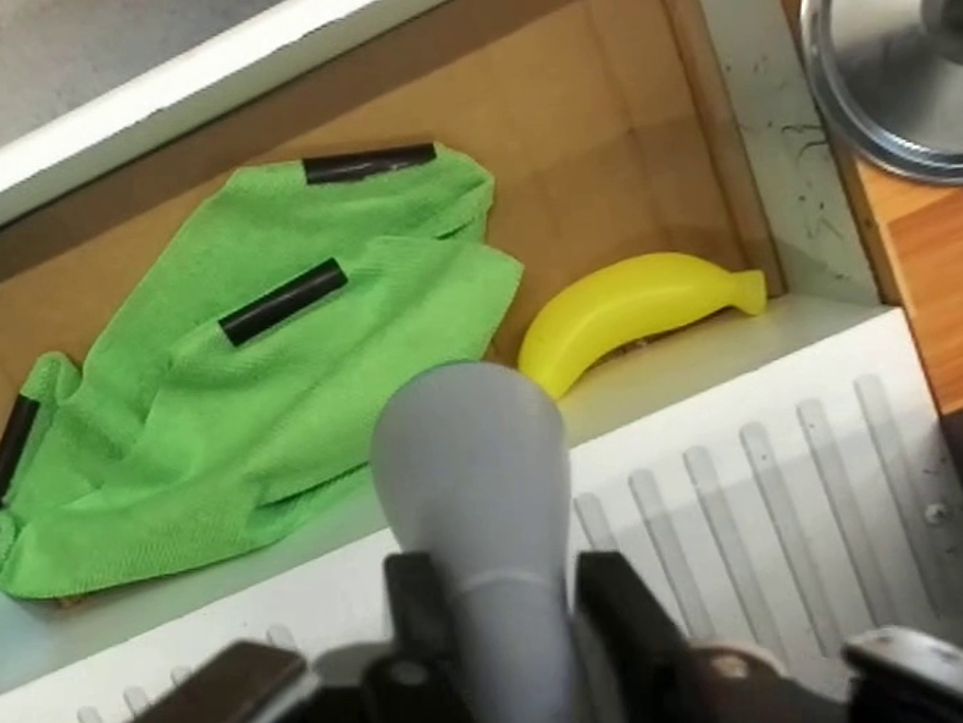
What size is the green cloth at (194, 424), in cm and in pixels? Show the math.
True size ≈ 25.2 cm
Edges: (15, 596), (471, 160)
Size in the image = √((471 − 15)² + (596 − 160)²) = 631 px
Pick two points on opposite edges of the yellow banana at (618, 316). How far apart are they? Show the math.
True size ≈ 8.4 cm
Edges: (518, 359), (728, 271)
Size in the image = √((728 − 518)² + (359 − 271)²) = 228 px
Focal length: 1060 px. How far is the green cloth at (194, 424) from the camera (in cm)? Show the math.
Distance from the camera = focal length × true size / size in the image = 1060 × 25.2 / 631 = 42.3 cm
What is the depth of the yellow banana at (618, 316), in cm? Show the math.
Distance from the camera = focal length × true size / size in the image = 1060 × 8.4 / 228 = 39.1 cm
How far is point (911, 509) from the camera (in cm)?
33.9
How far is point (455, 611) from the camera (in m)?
0.153
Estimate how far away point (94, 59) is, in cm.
86.1
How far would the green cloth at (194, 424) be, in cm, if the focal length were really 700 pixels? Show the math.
Distance from the camera = focal length × true size / size in the image = 700 × 25.2 / 631 = 28.0 cm
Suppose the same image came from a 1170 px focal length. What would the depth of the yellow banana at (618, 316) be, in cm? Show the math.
Distance from the camera = focal length × true size / size in the image = 1170 × 8.4 / 228 = 43.1 cm
